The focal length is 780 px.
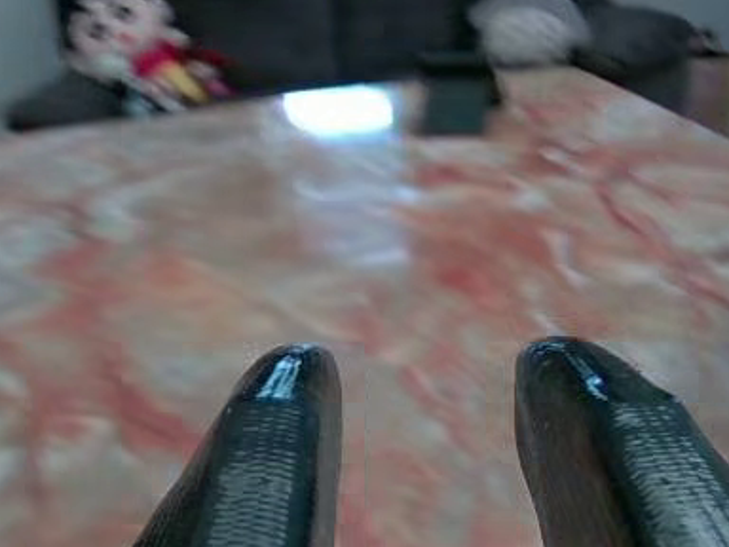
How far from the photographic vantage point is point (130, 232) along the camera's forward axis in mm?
555

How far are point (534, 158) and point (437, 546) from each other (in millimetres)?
423

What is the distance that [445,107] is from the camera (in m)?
0.71

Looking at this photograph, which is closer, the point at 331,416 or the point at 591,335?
the point at 331,416

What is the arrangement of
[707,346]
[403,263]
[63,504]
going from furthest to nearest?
[403,263]
[707,346]
[63,504]

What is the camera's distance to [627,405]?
7.3 cm

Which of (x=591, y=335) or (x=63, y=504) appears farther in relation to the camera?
(x=591, y=335)

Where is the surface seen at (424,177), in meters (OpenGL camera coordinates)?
(0.046, 0.074, -0.599)

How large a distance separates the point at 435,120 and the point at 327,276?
0.30m

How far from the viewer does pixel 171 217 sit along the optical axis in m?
0.57

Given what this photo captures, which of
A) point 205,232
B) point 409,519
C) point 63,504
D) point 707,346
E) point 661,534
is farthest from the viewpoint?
point 205,232

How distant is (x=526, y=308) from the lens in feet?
1.30

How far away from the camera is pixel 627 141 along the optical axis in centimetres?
64.1

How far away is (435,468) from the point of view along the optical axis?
0.942ft

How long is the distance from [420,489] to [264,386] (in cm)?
20.9

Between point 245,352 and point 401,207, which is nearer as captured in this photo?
point 245,352

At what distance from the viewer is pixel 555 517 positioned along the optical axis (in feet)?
0.28

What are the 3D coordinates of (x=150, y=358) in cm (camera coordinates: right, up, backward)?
(-10.9, -4.3, -39.2)

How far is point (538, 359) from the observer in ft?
0.31

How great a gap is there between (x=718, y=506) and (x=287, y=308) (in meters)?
0.37

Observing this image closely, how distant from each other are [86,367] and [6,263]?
0.587 ft

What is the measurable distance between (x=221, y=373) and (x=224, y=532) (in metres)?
0.32

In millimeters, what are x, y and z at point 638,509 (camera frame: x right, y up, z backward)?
(22, -19, -62)
